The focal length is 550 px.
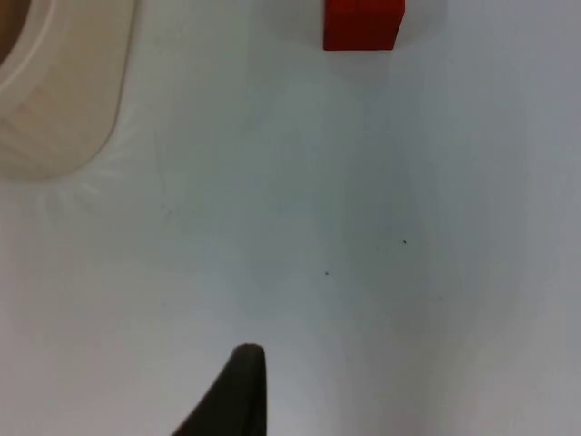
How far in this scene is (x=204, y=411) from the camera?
0.09 metres

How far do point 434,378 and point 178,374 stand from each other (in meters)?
0.17

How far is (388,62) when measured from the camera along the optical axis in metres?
0.40

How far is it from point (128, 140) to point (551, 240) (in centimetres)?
29.7

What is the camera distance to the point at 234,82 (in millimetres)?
400

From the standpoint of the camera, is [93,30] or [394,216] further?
[394,216]

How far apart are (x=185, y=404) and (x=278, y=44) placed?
258mm

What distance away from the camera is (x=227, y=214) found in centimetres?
38.1

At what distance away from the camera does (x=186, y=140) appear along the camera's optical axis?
1.287ft

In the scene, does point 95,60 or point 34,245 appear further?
point 34,245

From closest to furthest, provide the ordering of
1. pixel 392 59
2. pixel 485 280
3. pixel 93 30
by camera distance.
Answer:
pixel 93 30 → pixel 485 280 → pixel 392 59

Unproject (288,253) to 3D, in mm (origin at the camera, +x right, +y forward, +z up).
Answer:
(-1, 374, -14)

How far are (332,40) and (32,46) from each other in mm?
200

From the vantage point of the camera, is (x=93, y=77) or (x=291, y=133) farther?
(x=291, y=133)

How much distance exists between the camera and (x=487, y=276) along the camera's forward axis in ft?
1.20

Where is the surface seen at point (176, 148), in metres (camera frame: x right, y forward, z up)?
(-0.080, 0.392, 0.060)

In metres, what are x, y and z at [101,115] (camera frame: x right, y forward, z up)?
(-0.124, 0.368, 0.078)

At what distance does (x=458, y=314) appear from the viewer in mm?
362

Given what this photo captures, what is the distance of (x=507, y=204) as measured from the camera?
374 mm

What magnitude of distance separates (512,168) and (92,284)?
295 millimetres

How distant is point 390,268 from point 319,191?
0.235 ft

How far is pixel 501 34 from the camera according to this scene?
1.305 ft

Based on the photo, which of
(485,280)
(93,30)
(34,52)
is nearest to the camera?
(34,52)
